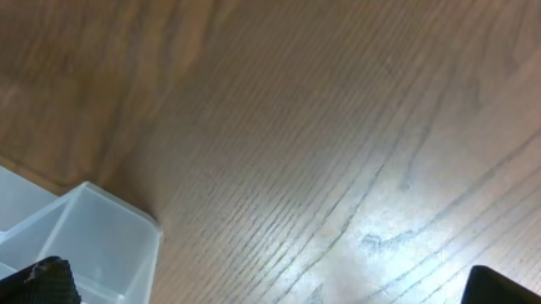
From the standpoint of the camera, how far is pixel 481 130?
29.6 centimetres

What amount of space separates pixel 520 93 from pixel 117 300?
339 millimetres

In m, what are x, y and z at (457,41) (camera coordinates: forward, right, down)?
(0.276, 0.127, -0.075)

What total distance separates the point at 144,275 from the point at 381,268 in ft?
0.607

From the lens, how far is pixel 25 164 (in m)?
0.282

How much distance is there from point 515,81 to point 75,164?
315 mm

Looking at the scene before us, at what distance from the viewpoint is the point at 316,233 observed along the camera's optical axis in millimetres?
312

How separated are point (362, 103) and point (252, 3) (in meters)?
0.101

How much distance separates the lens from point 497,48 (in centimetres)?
27.9

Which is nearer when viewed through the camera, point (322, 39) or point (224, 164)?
point (322, 39)

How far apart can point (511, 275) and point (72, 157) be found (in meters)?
0.354

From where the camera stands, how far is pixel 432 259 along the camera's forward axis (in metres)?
0.325

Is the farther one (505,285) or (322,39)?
(322,39)

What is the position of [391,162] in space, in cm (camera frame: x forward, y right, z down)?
(29.8, 8.8, 0.7)

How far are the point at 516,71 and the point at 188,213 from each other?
254mm

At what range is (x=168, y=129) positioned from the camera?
28.1 cm

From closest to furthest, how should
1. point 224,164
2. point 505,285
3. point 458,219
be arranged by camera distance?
point 505,285 < point 224,164 < point 458,219

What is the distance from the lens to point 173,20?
26.0 cm

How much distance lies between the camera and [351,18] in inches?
10.49

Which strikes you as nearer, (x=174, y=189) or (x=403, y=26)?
(x=403, y=26)

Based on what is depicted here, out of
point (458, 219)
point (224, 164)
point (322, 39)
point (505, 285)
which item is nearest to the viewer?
point (505, 285)

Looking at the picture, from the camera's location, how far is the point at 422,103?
11.29 inches

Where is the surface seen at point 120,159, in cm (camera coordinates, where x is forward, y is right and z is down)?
(28.5, -10.6, 0.5)
